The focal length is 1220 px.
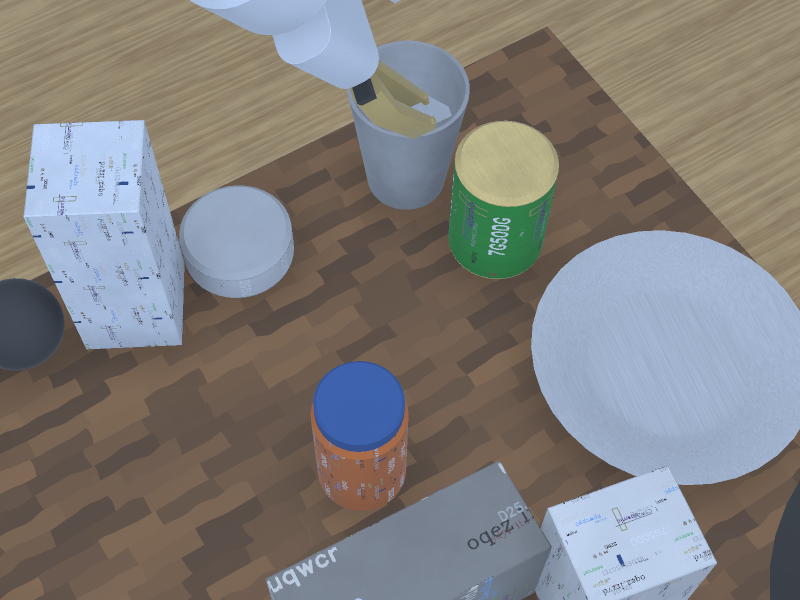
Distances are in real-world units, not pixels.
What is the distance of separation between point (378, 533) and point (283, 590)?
6.6 centimetres

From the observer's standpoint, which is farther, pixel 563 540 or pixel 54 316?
pixel 54 316

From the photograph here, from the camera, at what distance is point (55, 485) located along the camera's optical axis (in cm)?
85.7

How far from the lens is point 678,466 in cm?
85.1

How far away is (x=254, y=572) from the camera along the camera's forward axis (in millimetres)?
828

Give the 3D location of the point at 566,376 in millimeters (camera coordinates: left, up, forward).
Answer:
(-121, -56, 889)

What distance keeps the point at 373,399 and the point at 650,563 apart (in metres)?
0.193

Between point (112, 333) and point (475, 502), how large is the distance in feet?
1.013

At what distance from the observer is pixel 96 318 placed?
0.867 metres

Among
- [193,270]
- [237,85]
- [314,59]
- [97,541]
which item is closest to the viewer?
[314,59]

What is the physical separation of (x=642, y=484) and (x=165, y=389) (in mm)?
360

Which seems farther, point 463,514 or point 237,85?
point 237,85

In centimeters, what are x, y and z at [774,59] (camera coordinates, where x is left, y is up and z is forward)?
(-57.5, 36.9, 187.0)

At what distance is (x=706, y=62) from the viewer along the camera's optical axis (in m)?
1.866

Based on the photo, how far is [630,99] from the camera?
183.0 centimetres

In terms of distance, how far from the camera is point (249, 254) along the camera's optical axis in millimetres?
909

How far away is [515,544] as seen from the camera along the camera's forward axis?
73.4 cm
